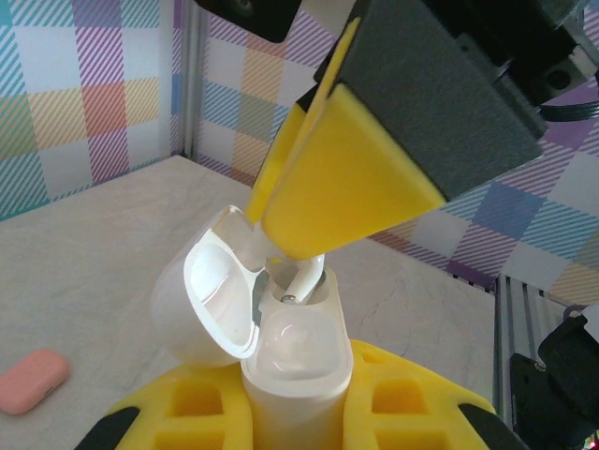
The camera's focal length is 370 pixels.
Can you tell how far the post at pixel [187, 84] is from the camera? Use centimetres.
about 79.6 cm
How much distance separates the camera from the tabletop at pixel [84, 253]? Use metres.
about 0.519 m
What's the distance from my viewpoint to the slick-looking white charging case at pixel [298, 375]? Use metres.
about 0.069 m
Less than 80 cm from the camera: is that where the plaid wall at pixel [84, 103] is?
yes
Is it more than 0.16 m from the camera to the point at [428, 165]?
no
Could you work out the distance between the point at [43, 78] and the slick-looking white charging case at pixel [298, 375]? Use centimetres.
about 64.8 cm
